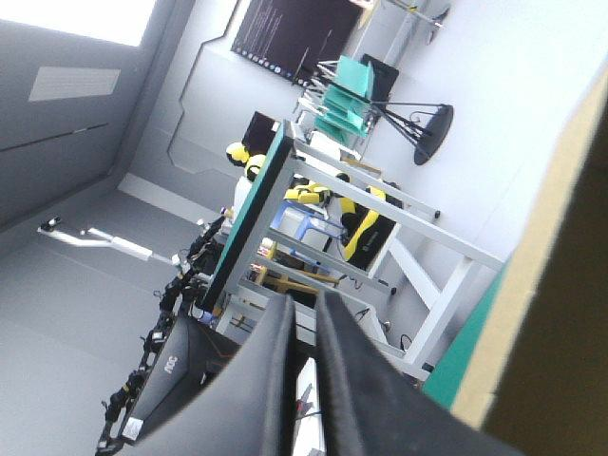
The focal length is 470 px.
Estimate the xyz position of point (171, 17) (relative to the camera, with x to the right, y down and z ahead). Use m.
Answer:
(-1.390, -2.026, 5.122)

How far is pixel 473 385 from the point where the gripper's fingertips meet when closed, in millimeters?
211

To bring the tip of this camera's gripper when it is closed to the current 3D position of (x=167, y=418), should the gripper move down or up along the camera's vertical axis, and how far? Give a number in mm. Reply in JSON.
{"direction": "down", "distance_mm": 631}

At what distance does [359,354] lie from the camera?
86 mm

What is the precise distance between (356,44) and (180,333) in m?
3.823

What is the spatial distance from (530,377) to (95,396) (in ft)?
11.310

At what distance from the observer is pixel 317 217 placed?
384.7 centimetres

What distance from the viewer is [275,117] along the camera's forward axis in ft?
17.325

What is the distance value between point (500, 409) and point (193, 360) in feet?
5.299

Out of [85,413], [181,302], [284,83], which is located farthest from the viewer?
[284,83]

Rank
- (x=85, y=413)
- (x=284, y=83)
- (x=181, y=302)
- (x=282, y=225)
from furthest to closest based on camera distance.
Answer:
(x=284, y=83) → (x=282, y=225) → (x=85, y=413) → (x=181, y=302)

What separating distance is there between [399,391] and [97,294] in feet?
14.337

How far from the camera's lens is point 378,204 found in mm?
1608

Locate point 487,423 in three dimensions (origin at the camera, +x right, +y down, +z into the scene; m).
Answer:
(0.104, 0.121, 0.263)

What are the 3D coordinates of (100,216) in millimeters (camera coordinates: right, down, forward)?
(-2183, 127, 5166)

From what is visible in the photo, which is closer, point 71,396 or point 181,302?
point 181,302

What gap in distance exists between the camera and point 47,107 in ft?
12.621

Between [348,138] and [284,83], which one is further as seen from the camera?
[284,83]

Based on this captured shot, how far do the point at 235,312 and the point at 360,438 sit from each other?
6.939 feet

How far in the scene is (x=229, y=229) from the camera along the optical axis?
2.582m

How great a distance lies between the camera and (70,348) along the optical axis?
340.1 cm

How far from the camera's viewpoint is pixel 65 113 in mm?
4141

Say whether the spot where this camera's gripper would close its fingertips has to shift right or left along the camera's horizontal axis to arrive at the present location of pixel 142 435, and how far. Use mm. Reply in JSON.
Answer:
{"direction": "left", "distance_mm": 459}

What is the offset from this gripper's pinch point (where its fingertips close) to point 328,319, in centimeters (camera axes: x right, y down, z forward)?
(0.4, -0.7, -2.0)

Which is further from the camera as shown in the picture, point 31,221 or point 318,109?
point 31,221

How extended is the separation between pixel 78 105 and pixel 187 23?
1598 mm

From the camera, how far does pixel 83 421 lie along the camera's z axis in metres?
2.950
